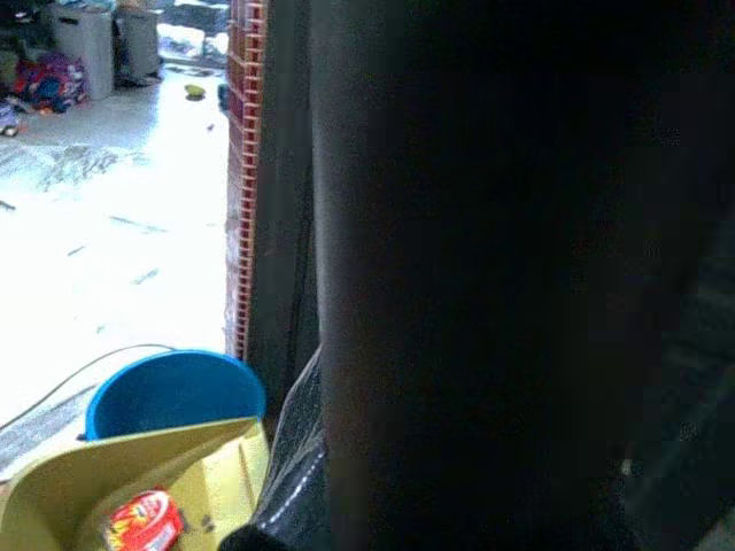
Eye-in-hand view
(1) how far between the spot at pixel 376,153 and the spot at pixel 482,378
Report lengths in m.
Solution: They're about 0.033 metres apart.
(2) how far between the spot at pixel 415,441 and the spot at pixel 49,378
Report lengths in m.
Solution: They're about 1.230 metres apart.
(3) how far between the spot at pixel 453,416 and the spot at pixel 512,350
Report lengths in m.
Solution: They're about 0.013 metres apart.
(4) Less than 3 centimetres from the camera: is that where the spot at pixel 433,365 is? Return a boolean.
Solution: False
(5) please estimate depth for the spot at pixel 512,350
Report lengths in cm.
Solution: Roughly 6.1 centimetres.
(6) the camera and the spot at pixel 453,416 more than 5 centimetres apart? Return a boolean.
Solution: True
